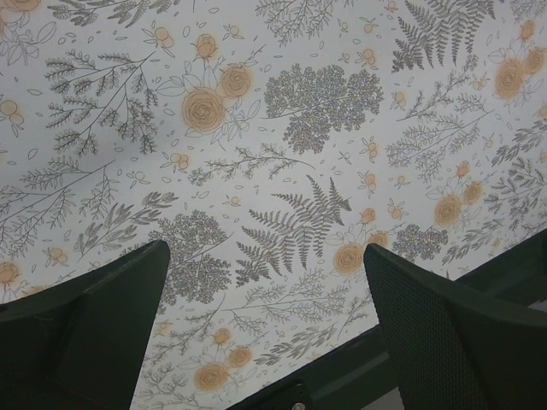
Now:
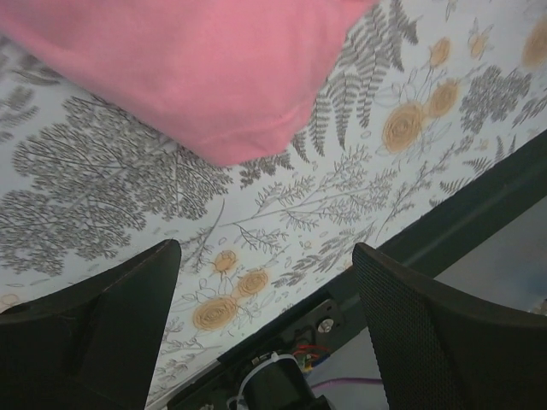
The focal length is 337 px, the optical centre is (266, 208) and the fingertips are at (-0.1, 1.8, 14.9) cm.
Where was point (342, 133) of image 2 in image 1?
[304, 259]
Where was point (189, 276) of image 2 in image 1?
[196, 343]
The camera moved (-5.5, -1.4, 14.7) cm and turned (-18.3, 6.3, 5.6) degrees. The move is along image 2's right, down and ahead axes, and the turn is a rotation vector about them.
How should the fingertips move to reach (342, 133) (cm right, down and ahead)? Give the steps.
Match in image 1: (304, 259)
Lens distortion: small
With the camera's turn undone = (304, 259) rotated by (18.3, -6.3, -5.6) degrees = (266, 148)
Shift in x = 266 - 342 = -76 px
Pixels from centre = 266 - 266 = 0 px
Depth = (focal length * move right - pixels from centre * move ahead) / shift = (337 * (-5.5) - 0 * 14.7) / (-76) = (-1853.5 - 0) / (-76) = -1853.5 / (-76) = 24.4 cm
Right of the camera = (x - centre x) * depth / focal length = (342 - 266) * 24.4 / 337 = 5.5 cm
Down from the camera = (y - centre y) * depth / focal length = (133 - 208) * 24.4 / 337 = -5.4 cm
Offset = (right, down, depth) - fingertips = (5.5, -5.4, 24.4) - (-0.1, 1.8, 14.9) = (5.6, -7.2, 9.5) cm
Would closing now pinch that exact spot? no
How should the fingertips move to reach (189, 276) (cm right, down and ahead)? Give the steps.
Match in image 1: (196, 343)
Lens distortion: small, but the parallax is too slight for a reliable depth
Depth by eye ~ 25.1 cm
Right of the camera = (x - centre x) * depth / focal length = (189 - 266) * 25.1 / 337 = -5.7 cm
Down from the camera = (y - centre y) * depth / focal length = (276 - 208) * 25.1 / 337 = 5.1 cm
Offset = (right, down, depth) - fingertips = (-5.7, 5.1, 25.1) - (-0.1, 1.8, 14.9) = (-5.6, 3.3, 10.2) cm
Would closing now pinch that exact spot? no
